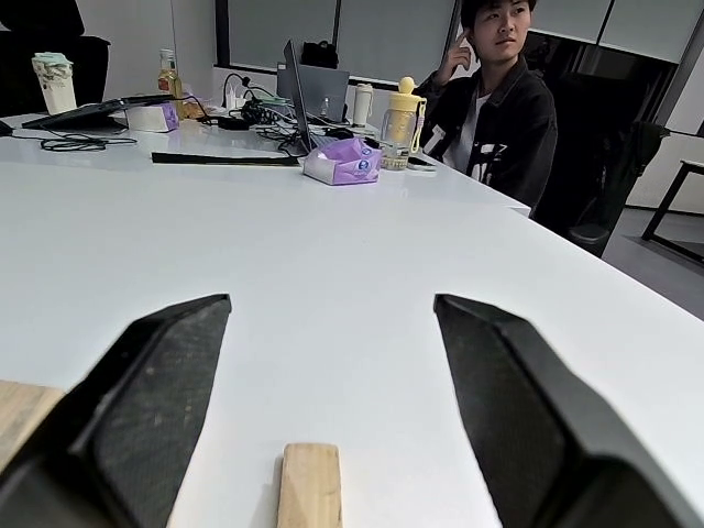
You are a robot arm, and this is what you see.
Pixel (254, 224) and pixel (149, 391): which one is nearer to the camera?
1. pixel (149, 391)
2. pixel (254, 224)
1
Pixel (406, 496) and pixel (627, 282): which one is nearer to the camera?
1. pixel (627, 282)
2. pixel (406, 496)
2
Pixel (391, 233) and pixel (217, 506): which one is nearer to the camera?
1. pixel (391, 233)
2. pixel (217, 506)
2
What's the z-distance of pixel (626, 319) from the camera?
1. 113.9 cm
2. 27.8 cm
3. 13.7 cm
4. 56.3 cm
2
